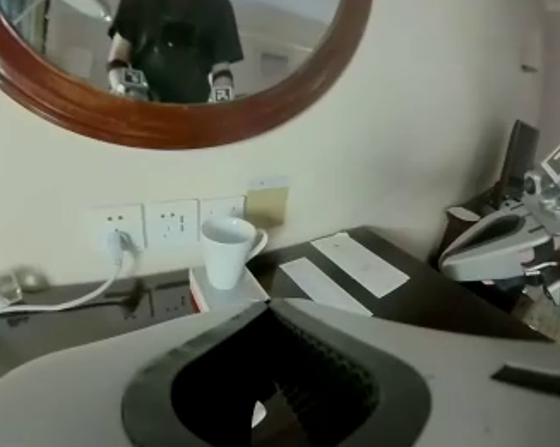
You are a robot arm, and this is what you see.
point x=170, y=62 depth	307 mm
depth offset point x=322, y=72 relative to point x=113, y=184	86 mm
larger camera distance point x=89, y=276 or point x=95, y=336	point x=89, y=276
point x=432, y=115 → point x=95, y=336 length	1050 mm
depth reading for point x=432, y=115	766 mm
